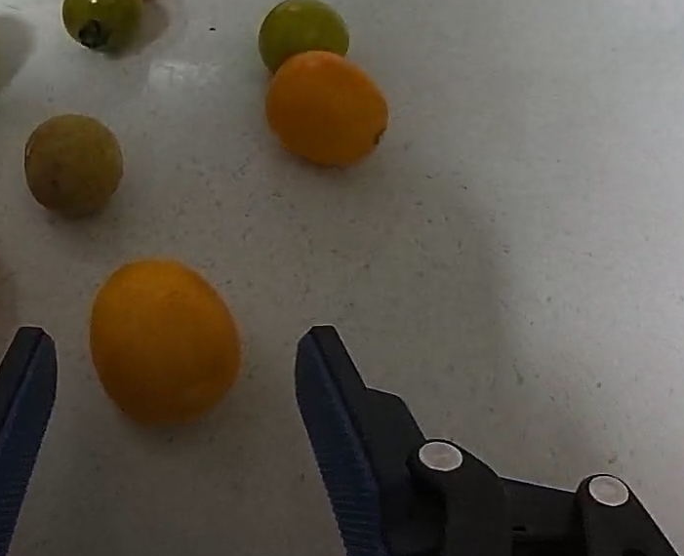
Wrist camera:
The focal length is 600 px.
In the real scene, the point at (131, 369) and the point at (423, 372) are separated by seven centimetres, point to point.
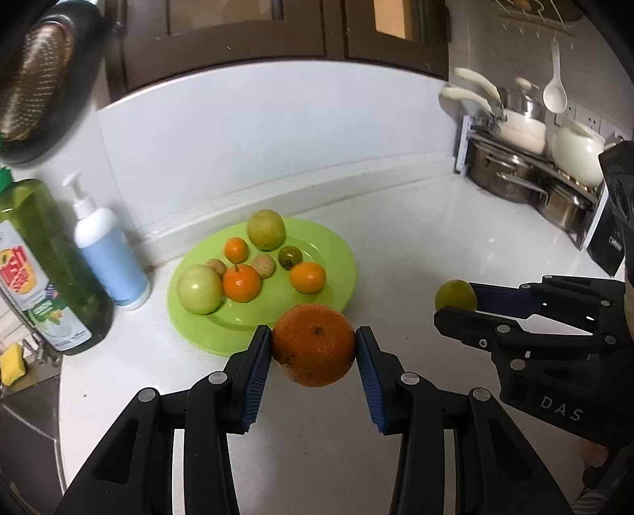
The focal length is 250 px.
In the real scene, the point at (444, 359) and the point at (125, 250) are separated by thirty-six centimetres, point to point.
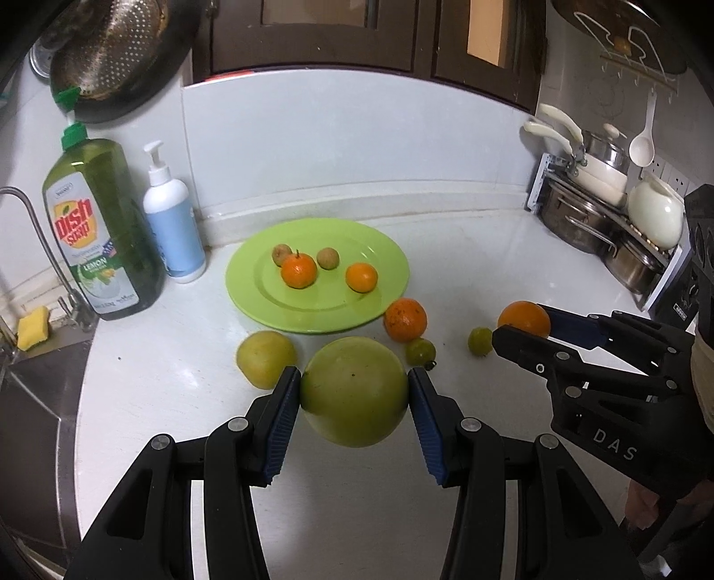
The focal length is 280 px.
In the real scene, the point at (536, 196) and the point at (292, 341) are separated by sixty-five centimetres, point to point.
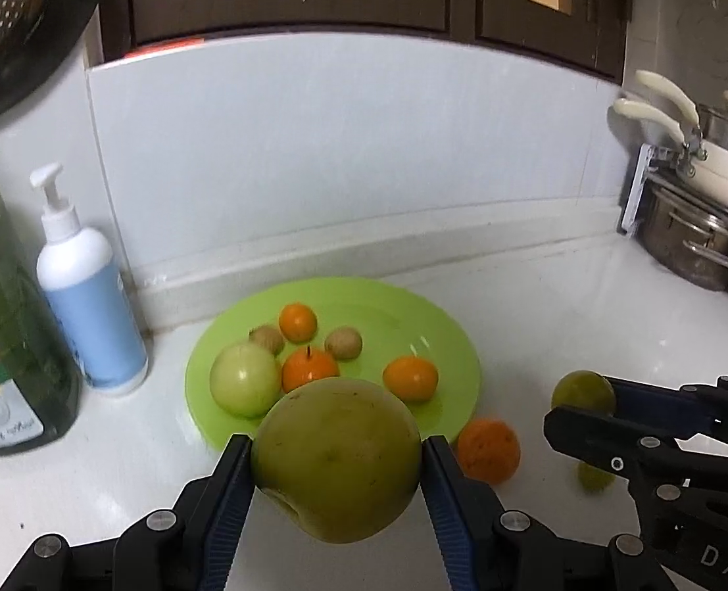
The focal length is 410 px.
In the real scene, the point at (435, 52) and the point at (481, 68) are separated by six centimetres, point to point.
